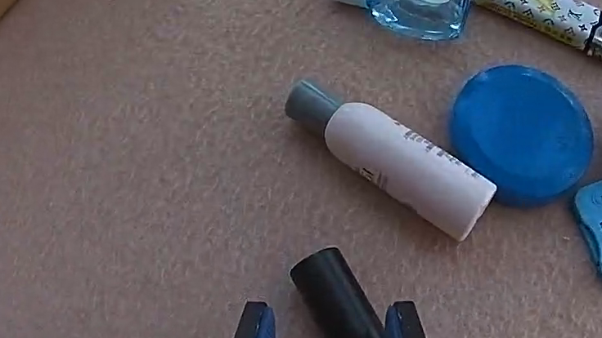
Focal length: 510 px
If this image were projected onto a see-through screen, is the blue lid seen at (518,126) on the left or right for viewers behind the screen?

left

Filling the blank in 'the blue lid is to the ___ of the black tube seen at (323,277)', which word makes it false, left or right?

left

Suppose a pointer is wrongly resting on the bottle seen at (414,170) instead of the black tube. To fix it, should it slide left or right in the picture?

left

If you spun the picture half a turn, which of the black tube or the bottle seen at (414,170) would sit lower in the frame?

the bottle

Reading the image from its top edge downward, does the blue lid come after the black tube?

no

